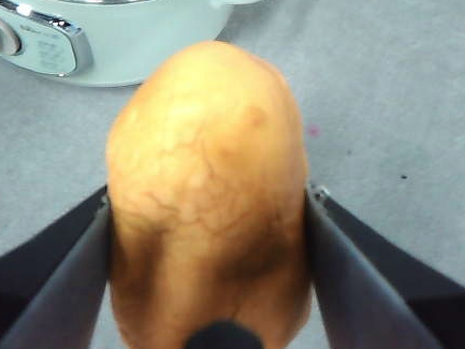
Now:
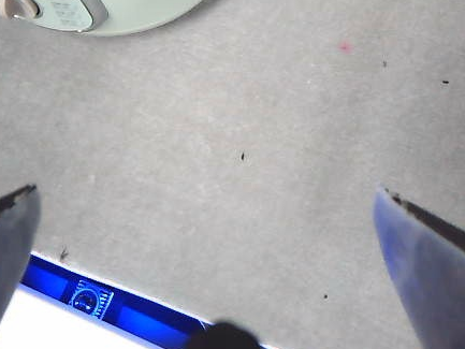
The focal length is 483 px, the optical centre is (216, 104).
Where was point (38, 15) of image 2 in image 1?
[18, 52]
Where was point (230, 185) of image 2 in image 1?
hidden
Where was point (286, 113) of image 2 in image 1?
hidden
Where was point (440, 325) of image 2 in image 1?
on the gripper
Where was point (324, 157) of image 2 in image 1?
hidden
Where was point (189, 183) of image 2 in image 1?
hidden
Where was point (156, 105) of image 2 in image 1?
hidden
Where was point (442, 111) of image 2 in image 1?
[401, 204]
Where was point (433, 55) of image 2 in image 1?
[393, 150]
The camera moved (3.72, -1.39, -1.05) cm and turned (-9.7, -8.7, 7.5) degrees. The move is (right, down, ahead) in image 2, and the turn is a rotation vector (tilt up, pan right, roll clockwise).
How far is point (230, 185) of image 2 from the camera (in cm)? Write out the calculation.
Match in image 1: hidden, so can't triangulate
Depth by eye: about 39.9 cm
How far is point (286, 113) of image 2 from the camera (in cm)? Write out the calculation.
Match in image 1: hidden, so can't triangulate
Depth by eye: about 41.4 cm
